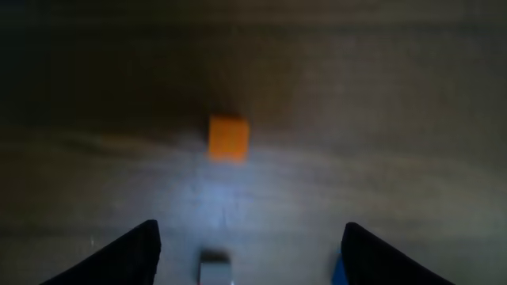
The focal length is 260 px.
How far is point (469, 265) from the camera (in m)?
0.253
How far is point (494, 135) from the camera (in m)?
0.235
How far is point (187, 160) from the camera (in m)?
0.198
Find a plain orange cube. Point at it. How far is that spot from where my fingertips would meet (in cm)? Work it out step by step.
Where the fingertips would meet: pixel (249, 237), depth ~ 9.7 cm
Plain orange cube: pixel (230, 130), depth ~ 17.4 cm
Forward = object depth - fingertip depth = 17.4 - 9.7 = 7.7 cm
Right of the fingertips ~ -1.3 cm
Down from the fingertips ~ -4.5 cm
Total distance = sqrt(forward**2 + right**2 + down**2) = sqrt(7.7**2 + (-1.3)**2 + (-4.5)**2) = 9.0 cm
